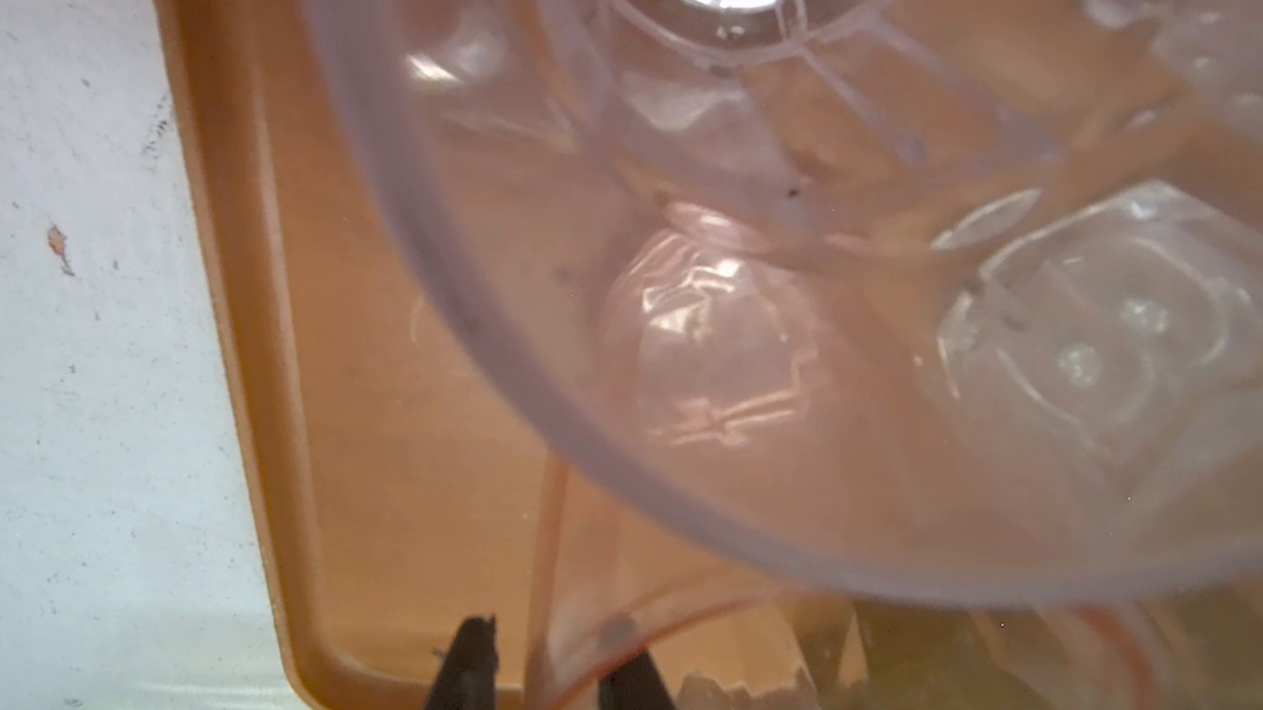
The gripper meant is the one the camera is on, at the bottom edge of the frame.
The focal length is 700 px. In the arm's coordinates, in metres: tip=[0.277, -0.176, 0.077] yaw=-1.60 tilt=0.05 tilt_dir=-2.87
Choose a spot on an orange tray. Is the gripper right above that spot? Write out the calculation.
Orange tray: pixel (390, 454)
Spot straight below the gripper: (538, 673)
Error right in the image ≈ -0.033 m
Error up in the image ≈ -0.027 m (as if seen from straight overhead; perspective puts the point's pixel above the landing spot)
Image right, in the arm's axes = (cos(yaw), sin(yaw)) = (cos(-1.60), sin(-1.60)) = (-0.029, -1.000)
Image up, in the arm's axes = (-sin(yaw), cos(yaw)) = (1.000, -0.029)
Move = error right × image right + error up × image up = -0.033 × (-0.029, -1.000) + (-0.027) × (1.000, -0.029) = (-0.026, 0.034) m
Goal = tip + move = (0.277, -0.176) + (-0.026, 0.034) = (0.251, -0.142) m
Length of the move = √((-0.026)² + 0.034²) = 0.043 m
Lined up (within 0.02 m)? 0.043 ≥ 0.02, so no
